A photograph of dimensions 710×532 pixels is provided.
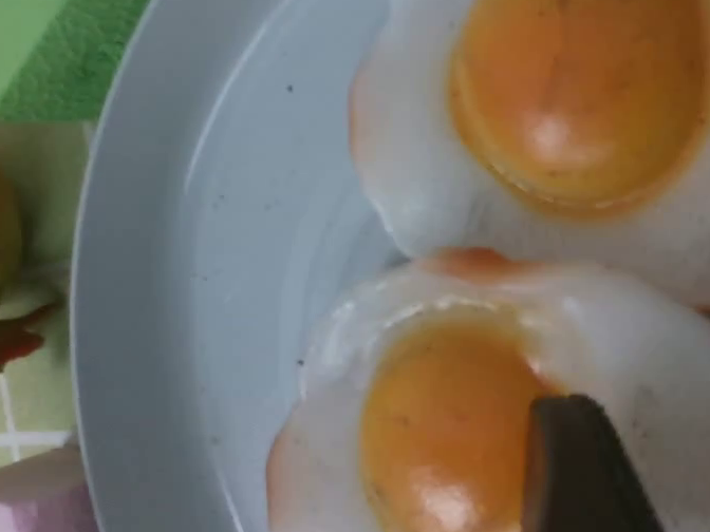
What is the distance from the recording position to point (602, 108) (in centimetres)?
13.1

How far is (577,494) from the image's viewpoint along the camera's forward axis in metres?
0.094

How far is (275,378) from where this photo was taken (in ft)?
0.598

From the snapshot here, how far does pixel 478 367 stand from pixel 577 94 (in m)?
0.041

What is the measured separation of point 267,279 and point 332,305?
0.025 m

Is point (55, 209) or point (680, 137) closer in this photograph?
point (680, 137)

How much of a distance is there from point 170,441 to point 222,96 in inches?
2.75

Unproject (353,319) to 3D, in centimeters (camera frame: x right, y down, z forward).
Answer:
(0.0, 0.9, 15.6)

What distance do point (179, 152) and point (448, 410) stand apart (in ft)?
0.250

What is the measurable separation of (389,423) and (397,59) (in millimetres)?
58

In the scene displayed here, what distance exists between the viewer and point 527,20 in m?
0.138

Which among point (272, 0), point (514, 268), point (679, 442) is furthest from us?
point (272, 0)

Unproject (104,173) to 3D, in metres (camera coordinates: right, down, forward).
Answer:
(-0.048, -0.018, 0.181)

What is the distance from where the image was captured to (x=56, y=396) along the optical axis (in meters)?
0.230

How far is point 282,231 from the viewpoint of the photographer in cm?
17.6

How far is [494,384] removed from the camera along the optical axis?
138 mm

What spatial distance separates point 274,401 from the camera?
0.183 meters

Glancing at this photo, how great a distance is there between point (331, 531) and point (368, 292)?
1.61 inches

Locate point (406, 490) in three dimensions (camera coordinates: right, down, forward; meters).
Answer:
(0.008, 0.034, 0.146)

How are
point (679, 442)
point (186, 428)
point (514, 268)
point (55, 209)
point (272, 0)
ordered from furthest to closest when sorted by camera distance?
point (55, 209) → point (186, 428) → point (272, 0) → point (514, 268) → point (679, 442)

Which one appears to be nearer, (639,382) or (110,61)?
(639,382)

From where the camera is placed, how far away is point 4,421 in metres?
0.243

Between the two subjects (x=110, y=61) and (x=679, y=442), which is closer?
(x=679, y=442)
